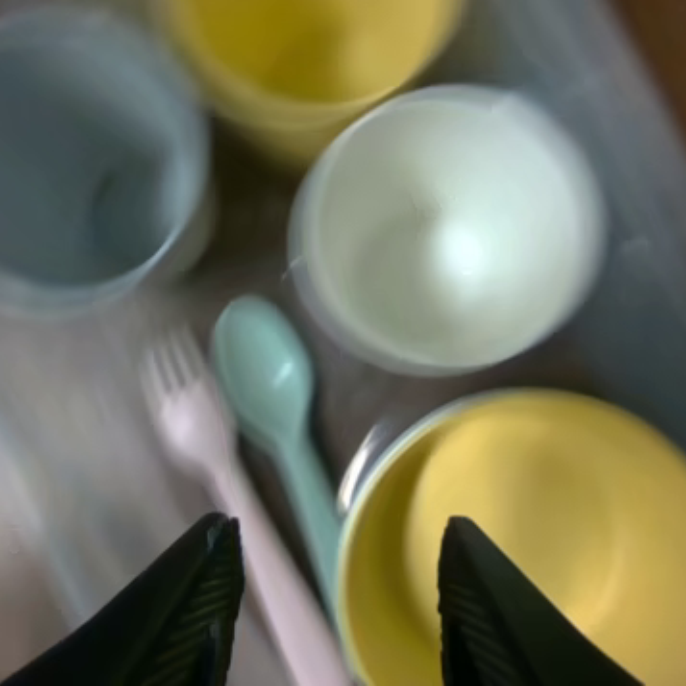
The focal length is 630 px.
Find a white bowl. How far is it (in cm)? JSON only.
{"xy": [446, 214], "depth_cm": 18.0}
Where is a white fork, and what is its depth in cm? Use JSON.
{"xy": [191, 414], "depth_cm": 25.3}
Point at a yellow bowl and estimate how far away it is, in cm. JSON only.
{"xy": [537, 462], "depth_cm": 23.0}
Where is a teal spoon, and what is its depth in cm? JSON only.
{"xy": [264, 367], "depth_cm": 25.3}
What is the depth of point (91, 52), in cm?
16.7
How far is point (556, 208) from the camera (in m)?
0.167
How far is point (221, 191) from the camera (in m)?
0.255
